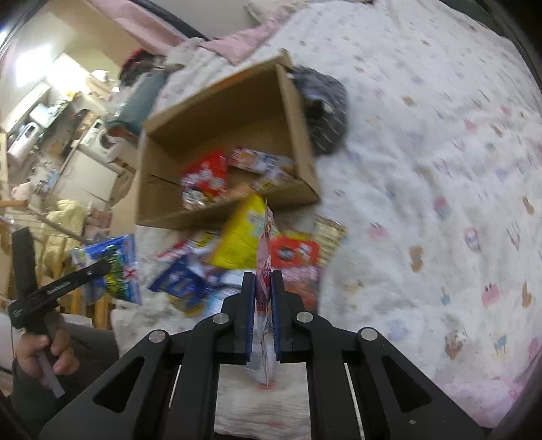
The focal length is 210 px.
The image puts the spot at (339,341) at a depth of 2.7 in.
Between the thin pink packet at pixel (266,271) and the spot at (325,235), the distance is 5.5 in.
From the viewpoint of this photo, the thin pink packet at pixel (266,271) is 4.6 in away.
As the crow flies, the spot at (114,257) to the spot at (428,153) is 17.9 in.
